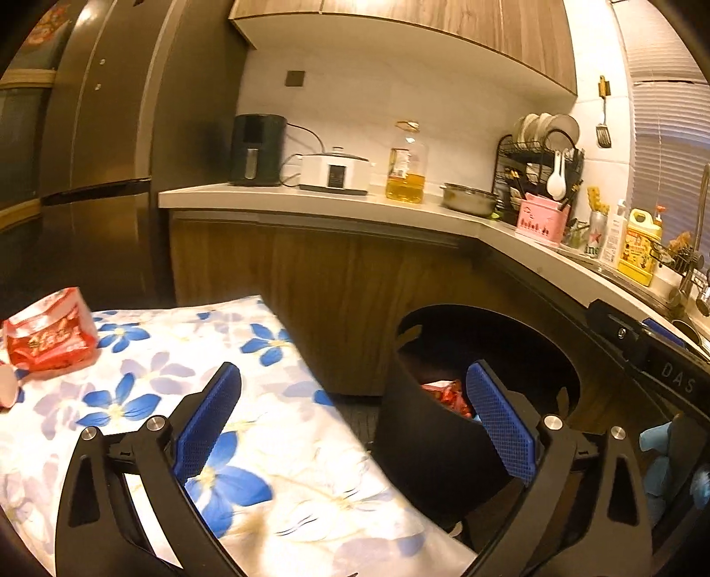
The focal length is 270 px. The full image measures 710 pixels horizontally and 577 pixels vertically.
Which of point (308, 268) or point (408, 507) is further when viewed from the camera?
point (308, 268)

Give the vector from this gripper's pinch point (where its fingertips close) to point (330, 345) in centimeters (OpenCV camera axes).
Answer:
(-7.4, 14.8, 77.5)

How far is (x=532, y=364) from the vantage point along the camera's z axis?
0.31m

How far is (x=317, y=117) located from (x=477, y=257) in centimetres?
94.2

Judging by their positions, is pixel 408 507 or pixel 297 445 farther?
pixel 297 445

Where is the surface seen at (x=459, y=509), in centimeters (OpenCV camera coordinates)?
(12.2, 25.1, 22.2)

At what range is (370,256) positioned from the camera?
786 mm

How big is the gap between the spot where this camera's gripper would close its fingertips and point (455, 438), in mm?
125

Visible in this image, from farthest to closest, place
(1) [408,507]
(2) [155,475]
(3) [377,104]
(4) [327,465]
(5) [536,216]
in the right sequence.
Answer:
1. (3) [377,104]
2. (5) [536,216]
3. (4) [327,465]
4. (1) [408,507]
5. (2) [155,475]

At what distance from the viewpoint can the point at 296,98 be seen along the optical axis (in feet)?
3.42

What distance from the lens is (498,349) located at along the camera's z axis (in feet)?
1.16

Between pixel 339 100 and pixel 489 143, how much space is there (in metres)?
0.78

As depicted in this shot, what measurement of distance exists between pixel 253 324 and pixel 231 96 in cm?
115.7

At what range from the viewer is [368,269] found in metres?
0.80

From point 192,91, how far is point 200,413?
41.87 inches

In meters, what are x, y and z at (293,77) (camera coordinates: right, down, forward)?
(-0.287, -1.020, 0.995)

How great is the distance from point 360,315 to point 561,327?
23.20 inches

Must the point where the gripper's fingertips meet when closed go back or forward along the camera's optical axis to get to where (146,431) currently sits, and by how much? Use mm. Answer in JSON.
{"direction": "back", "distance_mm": 76}

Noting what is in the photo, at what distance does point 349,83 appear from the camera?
1.02 metres

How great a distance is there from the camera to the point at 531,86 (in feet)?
2.76

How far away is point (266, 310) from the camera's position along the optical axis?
459 mm

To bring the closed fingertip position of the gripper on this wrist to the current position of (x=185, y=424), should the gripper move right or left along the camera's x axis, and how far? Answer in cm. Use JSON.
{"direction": "left", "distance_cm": 5.0}

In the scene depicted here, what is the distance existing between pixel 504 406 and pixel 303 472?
0.609 feet

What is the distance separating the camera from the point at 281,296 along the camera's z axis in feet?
2.71

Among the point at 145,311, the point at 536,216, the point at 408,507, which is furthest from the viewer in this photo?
the point at 536,216

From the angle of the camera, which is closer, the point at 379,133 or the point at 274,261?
the point at 274,261

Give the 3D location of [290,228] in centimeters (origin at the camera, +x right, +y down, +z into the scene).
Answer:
(-17.6, -17.5, 74.5)
